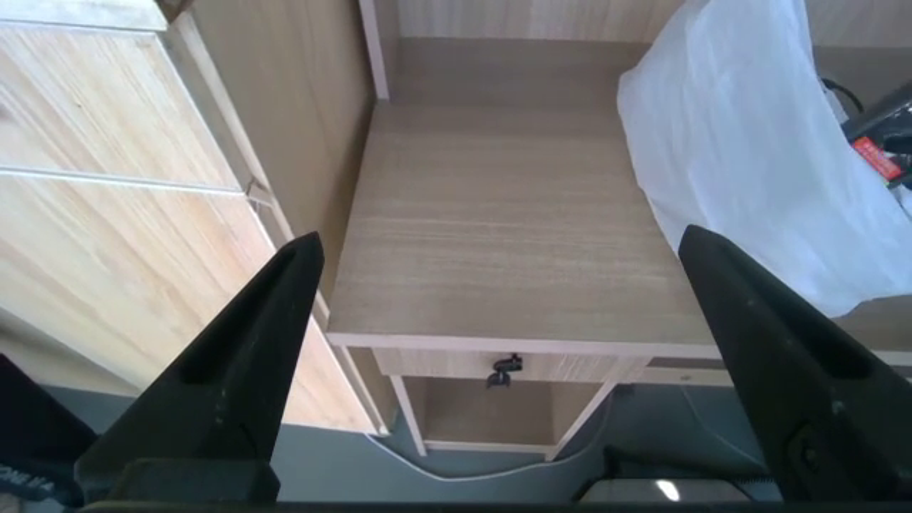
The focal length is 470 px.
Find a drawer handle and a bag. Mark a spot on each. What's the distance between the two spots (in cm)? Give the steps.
Drawer handle: at (508, 365), depth: about 45.0 cm
Bag: at (751, 170), depth: about 38.1 cm
Gap in the image plane: about 25.8 cm
Depth gap = 45.0 - 38.1 = 6.9 cm
Total distance = sqrt(gap in the image plane^2 + depth gap^2) = sqrt(25.8^2 + 6.9^2) = 26.7 cm
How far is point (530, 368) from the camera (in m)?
0.50
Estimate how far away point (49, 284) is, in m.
0.55
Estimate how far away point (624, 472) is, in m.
1.01
